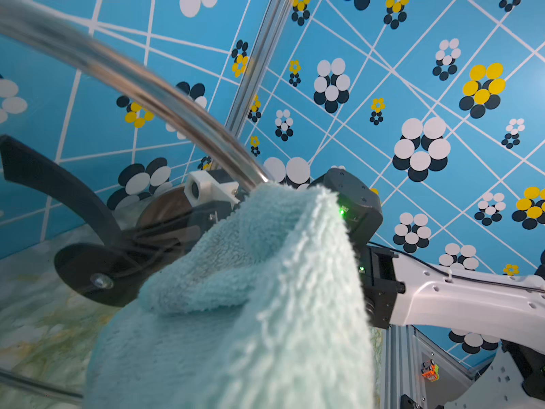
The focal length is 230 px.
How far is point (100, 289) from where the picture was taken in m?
0.180

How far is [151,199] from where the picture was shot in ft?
2.044

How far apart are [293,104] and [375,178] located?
29.1cm

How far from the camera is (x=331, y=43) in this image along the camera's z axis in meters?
0.514

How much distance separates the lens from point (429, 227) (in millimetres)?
552

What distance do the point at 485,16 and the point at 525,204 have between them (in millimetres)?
380

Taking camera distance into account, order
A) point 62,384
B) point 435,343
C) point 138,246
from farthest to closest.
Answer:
point 435,343 > point 62,384 > point 138,246

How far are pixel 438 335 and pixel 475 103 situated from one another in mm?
641

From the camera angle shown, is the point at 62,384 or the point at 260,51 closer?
the point at 62,384

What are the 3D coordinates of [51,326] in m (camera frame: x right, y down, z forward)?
(-0.317, 0.164, 0.395)

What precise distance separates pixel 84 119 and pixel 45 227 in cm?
20.2

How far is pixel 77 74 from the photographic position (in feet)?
1.113

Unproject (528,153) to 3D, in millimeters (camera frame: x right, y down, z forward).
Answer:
(534, -98, 399)

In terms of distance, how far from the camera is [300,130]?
627 millimetres

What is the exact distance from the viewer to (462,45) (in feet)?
1.302

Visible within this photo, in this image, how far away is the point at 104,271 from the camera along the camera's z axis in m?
0.176

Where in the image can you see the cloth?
(250, 300)

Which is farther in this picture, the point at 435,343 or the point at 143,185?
the point at 435,343
